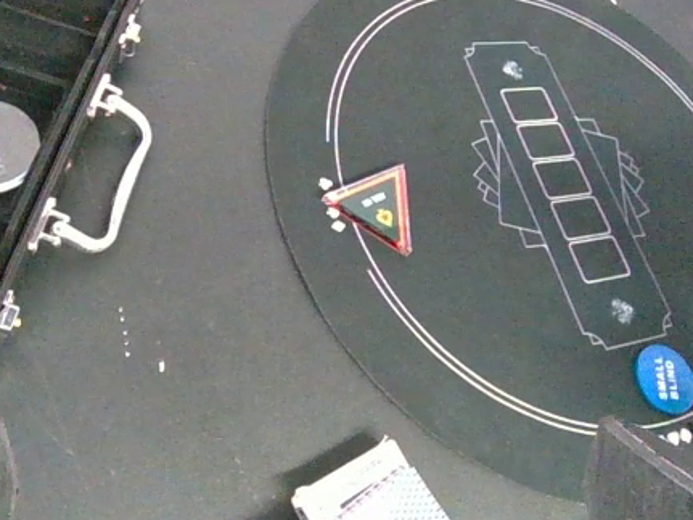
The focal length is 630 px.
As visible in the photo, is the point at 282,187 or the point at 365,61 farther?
the point at 365,61

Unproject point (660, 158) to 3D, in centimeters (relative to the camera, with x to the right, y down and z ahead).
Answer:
(27.2, -8.9, 56.8)

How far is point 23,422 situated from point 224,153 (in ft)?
0.685

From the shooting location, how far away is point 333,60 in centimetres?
49.0

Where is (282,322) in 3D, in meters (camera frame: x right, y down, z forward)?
(-0.040, 0.039, 0.394)

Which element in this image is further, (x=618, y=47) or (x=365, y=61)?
(x=618, y=47)

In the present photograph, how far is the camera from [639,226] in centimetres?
52.6

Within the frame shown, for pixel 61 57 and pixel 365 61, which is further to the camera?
pixel 365 61

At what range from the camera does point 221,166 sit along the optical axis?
0.422m

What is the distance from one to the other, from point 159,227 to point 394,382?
17.6 centimetres

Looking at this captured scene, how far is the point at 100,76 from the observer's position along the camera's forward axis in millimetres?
378

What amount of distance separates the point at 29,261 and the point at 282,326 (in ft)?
0.508

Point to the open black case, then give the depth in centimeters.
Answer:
(124,2), 40.5 centimeters

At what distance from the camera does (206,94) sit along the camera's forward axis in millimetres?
442

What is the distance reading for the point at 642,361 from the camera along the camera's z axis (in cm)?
46.9

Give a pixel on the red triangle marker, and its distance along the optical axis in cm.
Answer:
[372, 206], 44.2 cm

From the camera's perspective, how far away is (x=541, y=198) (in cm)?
50.2

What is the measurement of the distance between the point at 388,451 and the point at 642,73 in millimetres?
453

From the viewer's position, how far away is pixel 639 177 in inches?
21.62
